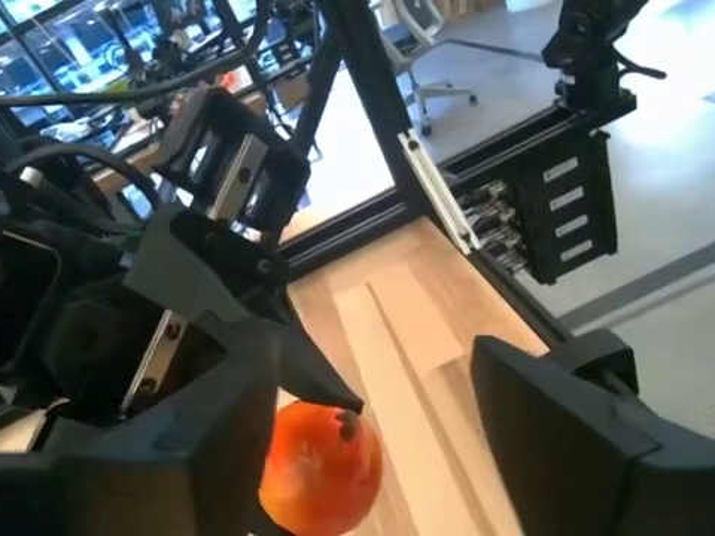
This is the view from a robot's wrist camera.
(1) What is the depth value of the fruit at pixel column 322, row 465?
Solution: 126 mm
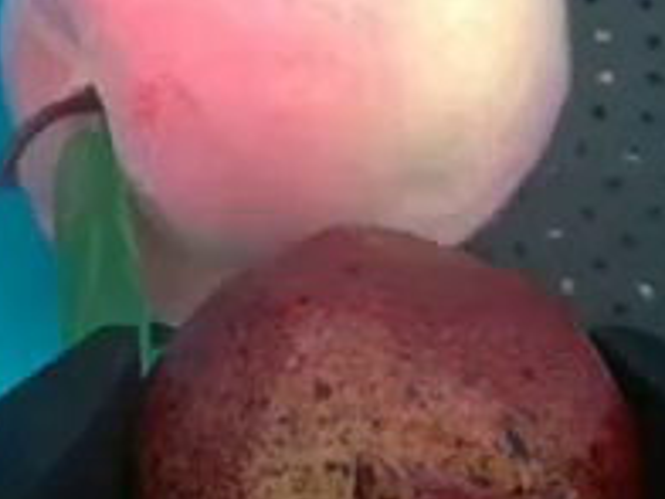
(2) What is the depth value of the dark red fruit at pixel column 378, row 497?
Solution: 82 mm
